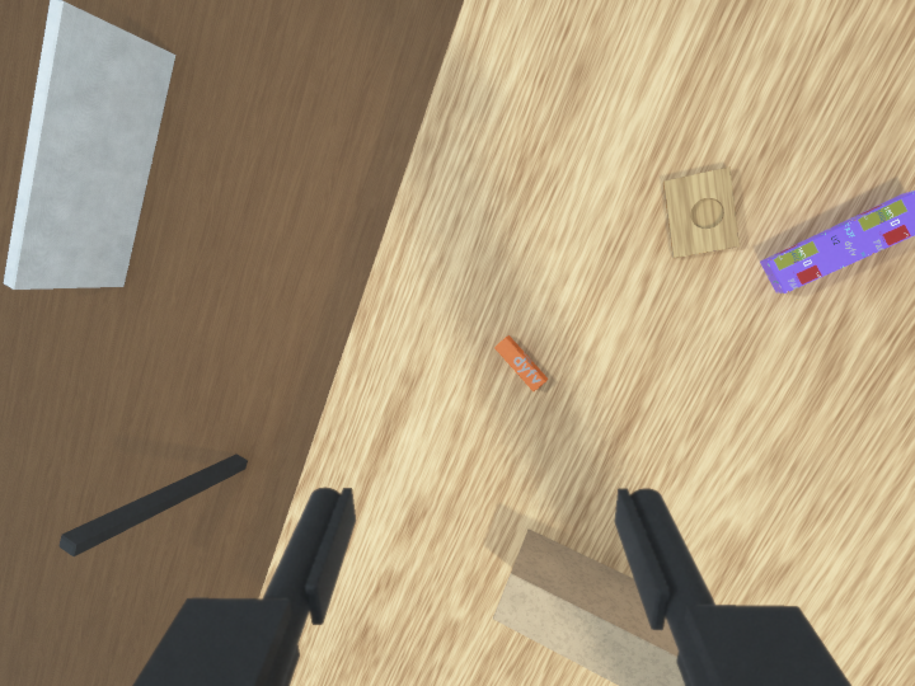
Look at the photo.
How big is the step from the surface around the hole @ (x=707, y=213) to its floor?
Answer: 0.6 cm
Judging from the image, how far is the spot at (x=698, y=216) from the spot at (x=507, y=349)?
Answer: 19.2 cm
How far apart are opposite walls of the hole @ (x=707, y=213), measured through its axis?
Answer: 2.4 cm
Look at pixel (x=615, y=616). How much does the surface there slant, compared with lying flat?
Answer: 90°
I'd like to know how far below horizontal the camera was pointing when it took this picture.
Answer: 71°
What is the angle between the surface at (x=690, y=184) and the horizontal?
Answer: 0°
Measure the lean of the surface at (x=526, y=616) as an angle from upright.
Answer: 90°
